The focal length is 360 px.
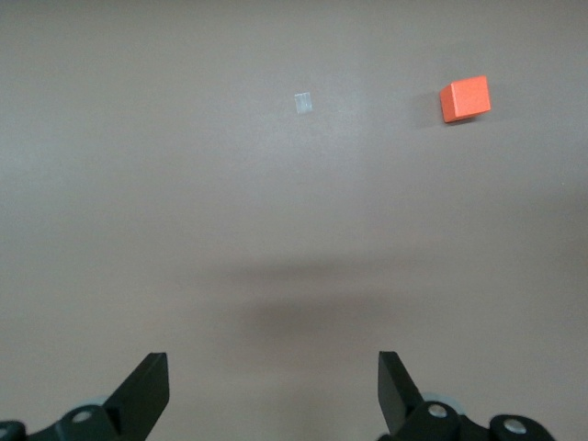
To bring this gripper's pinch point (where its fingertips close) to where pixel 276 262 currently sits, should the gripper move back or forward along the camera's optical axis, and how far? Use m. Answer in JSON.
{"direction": "forward", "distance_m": 0.425}

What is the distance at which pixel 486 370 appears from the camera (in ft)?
1.945

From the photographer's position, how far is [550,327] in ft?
1.900

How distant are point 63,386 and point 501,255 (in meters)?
0.790

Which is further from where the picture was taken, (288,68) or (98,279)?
(98,279)

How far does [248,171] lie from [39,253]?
0.393 metres

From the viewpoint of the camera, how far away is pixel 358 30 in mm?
540

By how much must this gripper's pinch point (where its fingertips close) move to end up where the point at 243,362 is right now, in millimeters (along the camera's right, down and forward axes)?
(-83, 176, 449)

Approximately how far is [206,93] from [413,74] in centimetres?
32.5

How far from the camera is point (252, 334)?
1.989ft

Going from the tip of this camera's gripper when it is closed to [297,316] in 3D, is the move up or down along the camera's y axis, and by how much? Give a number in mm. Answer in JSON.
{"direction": "down", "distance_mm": 92}

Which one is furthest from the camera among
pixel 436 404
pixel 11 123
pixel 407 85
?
pixel 11 123

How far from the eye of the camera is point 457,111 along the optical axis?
50.6 cm

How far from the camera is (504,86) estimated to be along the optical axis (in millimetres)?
539

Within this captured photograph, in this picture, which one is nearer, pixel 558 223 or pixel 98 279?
pixel 558 223

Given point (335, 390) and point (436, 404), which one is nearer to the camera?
point (436, 404)

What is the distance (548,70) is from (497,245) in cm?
27.6

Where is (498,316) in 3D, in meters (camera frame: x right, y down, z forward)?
(0.331, 0.151, 0.581)

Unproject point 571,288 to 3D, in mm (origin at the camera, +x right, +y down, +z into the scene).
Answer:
(443, 103, 570)

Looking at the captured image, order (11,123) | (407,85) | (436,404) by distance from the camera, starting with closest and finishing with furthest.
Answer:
(436,404)
(407,85)
(11,123)

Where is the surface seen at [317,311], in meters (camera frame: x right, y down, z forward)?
(0.034, 0.146, 0.596)

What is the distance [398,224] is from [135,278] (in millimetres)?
449

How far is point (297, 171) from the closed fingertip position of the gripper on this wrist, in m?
0.432

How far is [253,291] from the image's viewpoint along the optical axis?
23.51 inches

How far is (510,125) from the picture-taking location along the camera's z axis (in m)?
0.545

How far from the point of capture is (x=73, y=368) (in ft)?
2.070

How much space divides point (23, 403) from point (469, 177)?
2.859ft
